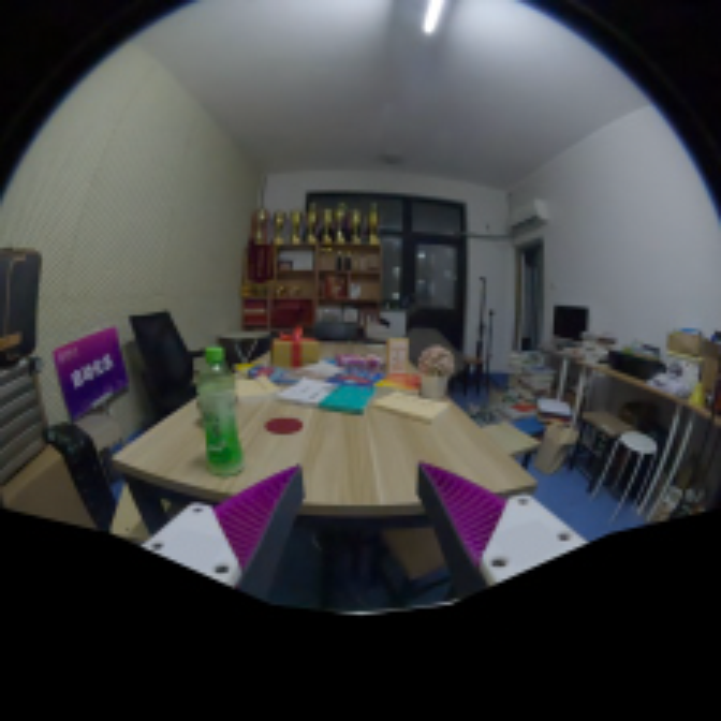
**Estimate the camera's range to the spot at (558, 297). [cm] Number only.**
264.0

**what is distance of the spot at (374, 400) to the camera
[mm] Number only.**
833

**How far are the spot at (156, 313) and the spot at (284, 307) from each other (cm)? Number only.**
234.7

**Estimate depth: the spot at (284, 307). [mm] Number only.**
3736

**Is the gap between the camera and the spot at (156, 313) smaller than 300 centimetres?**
yep

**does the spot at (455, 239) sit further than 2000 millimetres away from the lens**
yep

